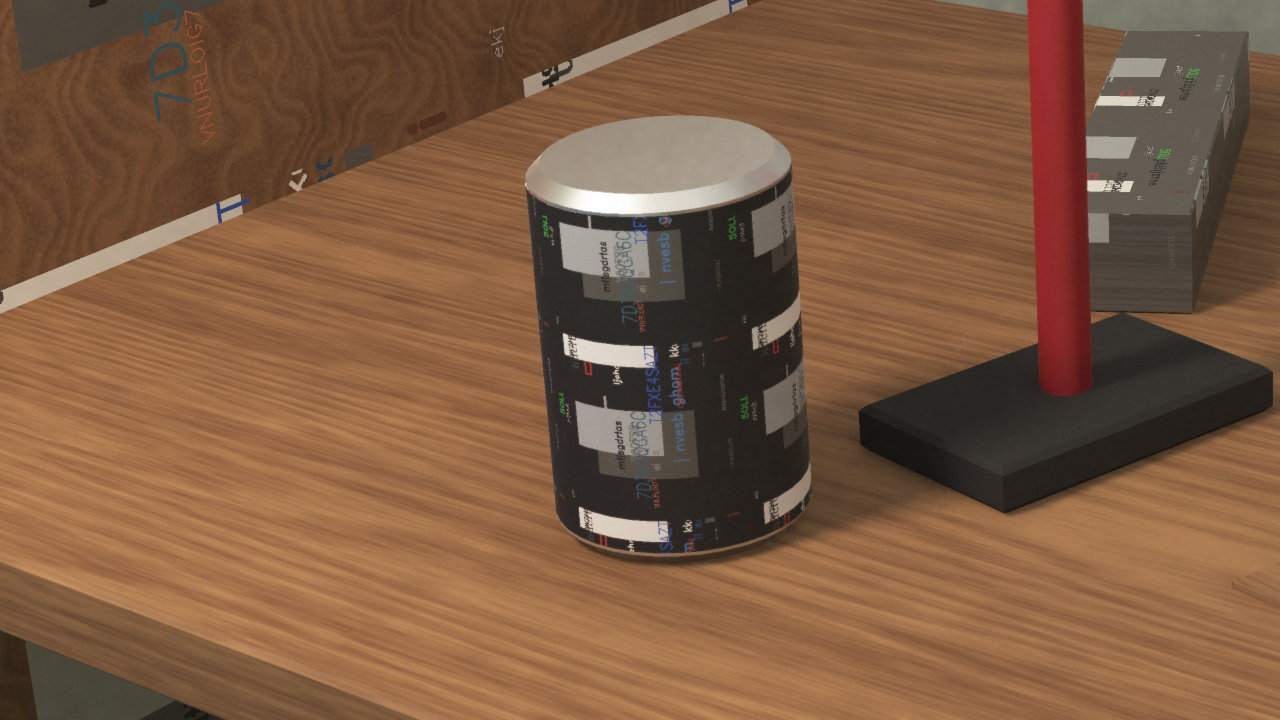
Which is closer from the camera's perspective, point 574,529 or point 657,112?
point 574,529

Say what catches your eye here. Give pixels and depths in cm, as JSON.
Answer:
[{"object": "can", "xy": [671, 336], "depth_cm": 89.6}]

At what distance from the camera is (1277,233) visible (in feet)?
3.703

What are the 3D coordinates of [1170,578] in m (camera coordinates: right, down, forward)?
(0.144, 0.059, 0.895)

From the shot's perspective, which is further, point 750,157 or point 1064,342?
point 1064,342

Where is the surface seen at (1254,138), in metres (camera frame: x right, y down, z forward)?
(0.227, -0.082, 1.220)

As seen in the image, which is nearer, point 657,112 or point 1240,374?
point 1240,374

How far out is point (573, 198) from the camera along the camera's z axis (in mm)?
892

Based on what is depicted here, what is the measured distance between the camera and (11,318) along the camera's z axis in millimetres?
1145

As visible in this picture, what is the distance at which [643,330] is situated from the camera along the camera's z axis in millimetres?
896

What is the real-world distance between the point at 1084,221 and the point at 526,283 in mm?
246

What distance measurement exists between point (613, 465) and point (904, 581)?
8.6 centimetres

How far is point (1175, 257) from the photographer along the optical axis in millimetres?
1060

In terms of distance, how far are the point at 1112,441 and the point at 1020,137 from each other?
0.306 m

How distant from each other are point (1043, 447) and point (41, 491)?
11.98 inches

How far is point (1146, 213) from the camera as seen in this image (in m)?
1.057

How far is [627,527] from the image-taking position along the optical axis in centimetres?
92.2

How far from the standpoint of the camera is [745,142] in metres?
0.918
